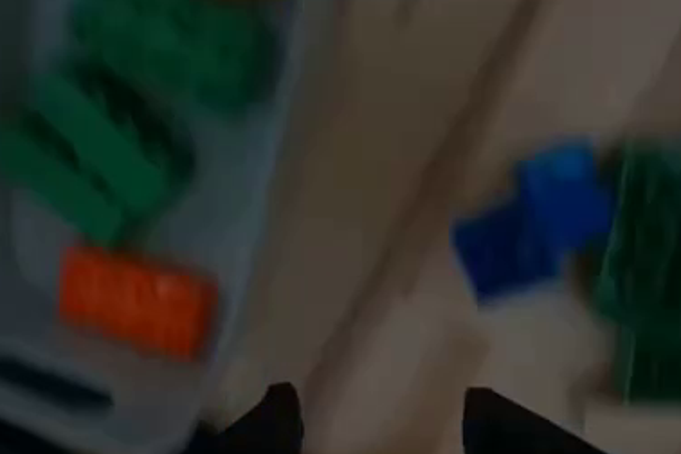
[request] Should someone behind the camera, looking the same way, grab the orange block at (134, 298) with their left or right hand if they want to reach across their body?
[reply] Right
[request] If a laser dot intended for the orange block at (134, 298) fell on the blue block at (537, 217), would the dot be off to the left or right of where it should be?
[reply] Right
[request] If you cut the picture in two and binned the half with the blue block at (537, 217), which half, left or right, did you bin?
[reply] Right
